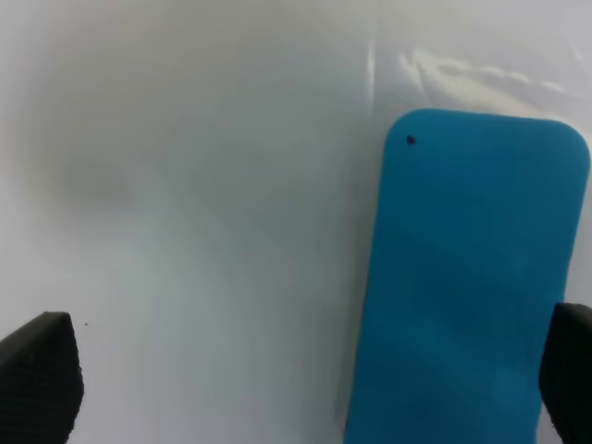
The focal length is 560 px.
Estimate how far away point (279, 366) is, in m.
0.16
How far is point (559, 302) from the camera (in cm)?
13.3
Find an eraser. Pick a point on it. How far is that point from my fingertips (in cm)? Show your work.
Where the fingertips would meet: at (309, 363), depth ~ 12.0 cm
Eraser: at (473, 277), depth ~ 13.9 cm
Forward = object depth - fingertip depth = 13.9 - 12.0 = 1.9 cm
Right of the fingertips ~ 4.0 cm
Down from the fingertips ~ -1.6 cm
Total distance = sqrt(forward**2 + right**2 + down**2) = sqrt(1.9**2 + 4.0**2 + (-1.6)**2) = 4.7 cm
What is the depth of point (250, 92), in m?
0.16
